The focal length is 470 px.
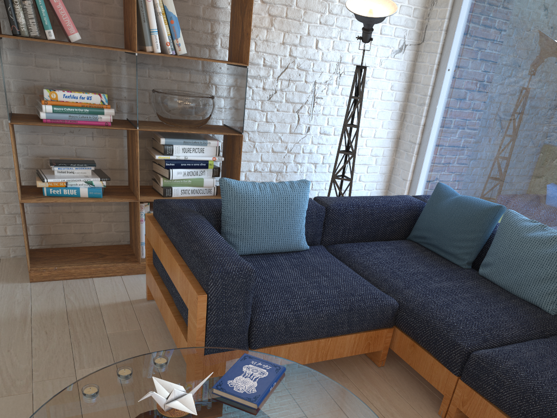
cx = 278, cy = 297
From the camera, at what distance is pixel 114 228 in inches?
133

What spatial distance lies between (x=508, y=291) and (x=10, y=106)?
9.55 feet

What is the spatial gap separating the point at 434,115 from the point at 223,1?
1780mm

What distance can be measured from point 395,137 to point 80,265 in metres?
2.73

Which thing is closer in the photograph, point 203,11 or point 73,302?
point 73,302

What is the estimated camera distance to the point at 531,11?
2981 millimetres

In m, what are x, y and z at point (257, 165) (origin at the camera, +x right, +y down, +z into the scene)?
(-0.16, -1.00, 3.62)

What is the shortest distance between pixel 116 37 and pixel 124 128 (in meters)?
0.61

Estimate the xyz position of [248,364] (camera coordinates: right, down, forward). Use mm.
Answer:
(-102, 232, 1631)

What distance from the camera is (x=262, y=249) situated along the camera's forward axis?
257 cm

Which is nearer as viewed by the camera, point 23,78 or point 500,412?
point 500,412

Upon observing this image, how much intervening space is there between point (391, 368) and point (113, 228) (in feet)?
7.06

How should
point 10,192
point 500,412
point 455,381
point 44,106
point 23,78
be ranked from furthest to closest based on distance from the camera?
point 10,192 > point 23,78 > point 44,106 > point 455,381 > point 500,412

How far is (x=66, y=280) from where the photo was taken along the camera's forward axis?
9.77 feet

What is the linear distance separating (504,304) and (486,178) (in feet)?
4.68

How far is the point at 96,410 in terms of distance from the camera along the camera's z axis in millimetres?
1383

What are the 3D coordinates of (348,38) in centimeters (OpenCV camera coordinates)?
(51, -189, 347)

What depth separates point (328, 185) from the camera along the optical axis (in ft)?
13.0

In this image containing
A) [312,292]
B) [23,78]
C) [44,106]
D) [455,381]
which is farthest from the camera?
[23,78]

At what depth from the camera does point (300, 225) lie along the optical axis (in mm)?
2649

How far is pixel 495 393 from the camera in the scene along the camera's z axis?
73.4 inches

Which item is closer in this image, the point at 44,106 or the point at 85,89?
the point at 44,106

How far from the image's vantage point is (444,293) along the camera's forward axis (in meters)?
2.40
